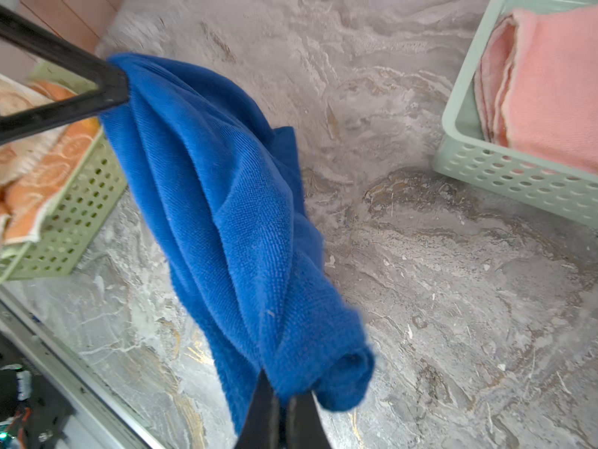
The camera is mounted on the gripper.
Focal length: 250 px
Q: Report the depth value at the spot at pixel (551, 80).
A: About 27.6 centimetres.
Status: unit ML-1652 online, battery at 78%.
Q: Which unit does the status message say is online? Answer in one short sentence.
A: The unit online is ML-1652.
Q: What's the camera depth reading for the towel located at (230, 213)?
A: About 10.5 centimetres.
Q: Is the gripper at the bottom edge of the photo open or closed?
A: It is closed on a piece of cloth.
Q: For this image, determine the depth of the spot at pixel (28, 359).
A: About 34.6 centimetres.
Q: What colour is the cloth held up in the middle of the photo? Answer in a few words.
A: Bright blue
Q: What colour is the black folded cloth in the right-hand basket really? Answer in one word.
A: Pink
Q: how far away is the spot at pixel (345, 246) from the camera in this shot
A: About 29.9 centimetres.
